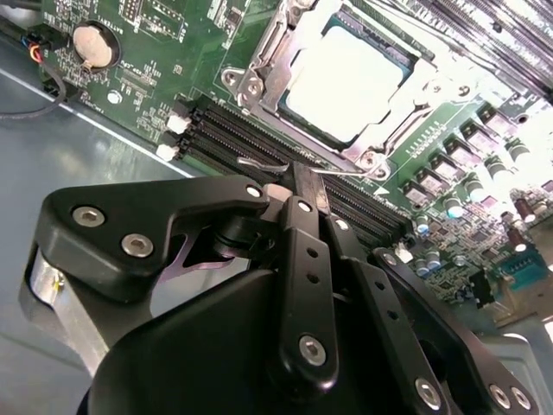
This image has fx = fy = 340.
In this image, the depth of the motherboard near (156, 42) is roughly 0.17 m.
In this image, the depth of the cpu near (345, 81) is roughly 0.15 m.
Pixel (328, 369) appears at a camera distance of 0.06 m.
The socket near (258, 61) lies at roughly 0.16 m from the camera.
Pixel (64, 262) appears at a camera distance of 0.07 m.
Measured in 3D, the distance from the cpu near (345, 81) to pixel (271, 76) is 0.03 m.
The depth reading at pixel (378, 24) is 0.14 m.
